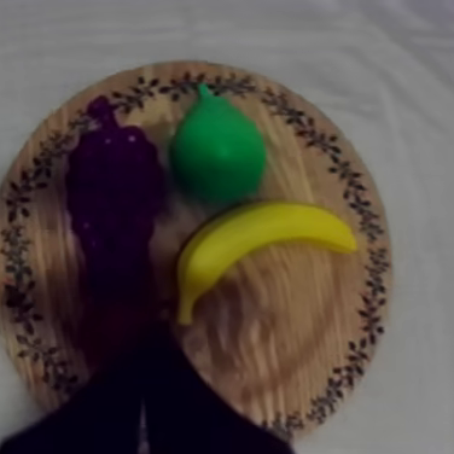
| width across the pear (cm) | 6 |
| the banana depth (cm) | 31 |
